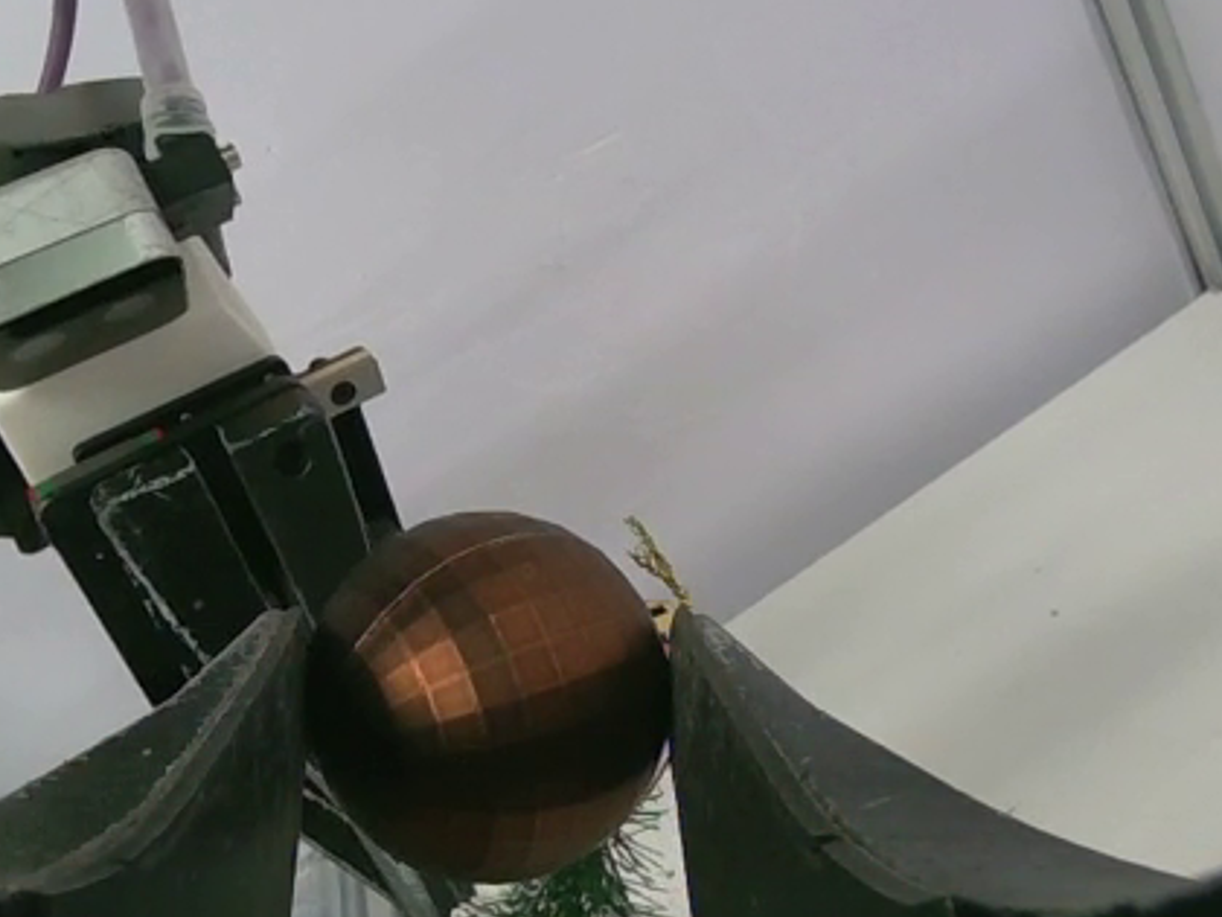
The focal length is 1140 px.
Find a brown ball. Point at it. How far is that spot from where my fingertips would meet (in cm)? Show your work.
Where the fingertips would meet: pixel (492, 637), depth ≈ 14.9 cm
Brown ball: pixel (484, 668), depth ≈ 13.3 cm
Ahead = object depth − fingertip depth = 13.3 − 14.9 = -1.6 cm
Right of the fingertips ≈ -0.1 cm
Down from the fingertips ≈ 0.2 cm
Distance = √(ahead² + right² + down²) = √((-1.6)² + (-0.1)² + 0.2²) = 1.6 cm
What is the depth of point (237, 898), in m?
0.096
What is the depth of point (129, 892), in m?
0.070
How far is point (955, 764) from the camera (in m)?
0.627
